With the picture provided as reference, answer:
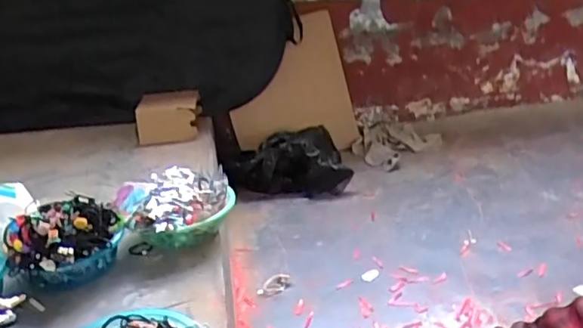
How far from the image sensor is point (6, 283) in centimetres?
108.8

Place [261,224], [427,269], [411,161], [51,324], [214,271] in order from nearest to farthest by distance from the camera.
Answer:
[51,324] < [214,271] < [427,269] < [261,224] < [411,161]

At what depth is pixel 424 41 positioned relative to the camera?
2.12m

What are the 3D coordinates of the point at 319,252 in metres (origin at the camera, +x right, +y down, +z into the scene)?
(0.074, 0.233, 1.527)

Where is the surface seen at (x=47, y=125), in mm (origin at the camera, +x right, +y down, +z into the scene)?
(-990, -158, 2352)

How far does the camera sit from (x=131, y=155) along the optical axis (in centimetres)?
189.4

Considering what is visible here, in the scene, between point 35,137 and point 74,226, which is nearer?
point 74,226

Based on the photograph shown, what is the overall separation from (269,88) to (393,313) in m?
1.14

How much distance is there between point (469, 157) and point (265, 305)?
100.8cm

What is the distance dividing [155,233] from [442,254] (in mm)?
725

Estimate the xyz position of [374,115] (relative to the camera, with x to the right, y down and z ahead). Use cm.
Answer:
(33.1, -19.3, 230.4)

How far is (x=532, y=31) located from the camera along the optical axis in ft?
7.15

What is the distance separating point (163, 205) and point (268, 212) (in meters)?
0.62

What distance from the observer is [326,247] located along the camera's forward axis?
155.0cm

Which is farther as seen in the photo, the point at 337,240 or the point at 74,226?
the point at 337,240

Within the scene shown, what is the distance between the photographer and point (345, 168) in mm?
1851

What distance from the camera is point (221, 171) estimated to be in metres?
1.34

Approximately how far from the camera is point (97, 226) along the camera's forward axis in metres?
1.14

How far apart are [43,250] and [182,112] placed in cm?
91.8

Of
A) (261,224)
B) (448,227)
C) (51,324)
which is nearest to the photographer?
(51,324)

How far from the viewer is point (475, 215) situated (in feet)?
5.32

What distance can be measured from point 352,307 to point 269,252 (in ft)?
1.21

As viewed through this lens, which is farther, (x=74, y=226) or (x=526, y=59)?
(x=526, y=59)
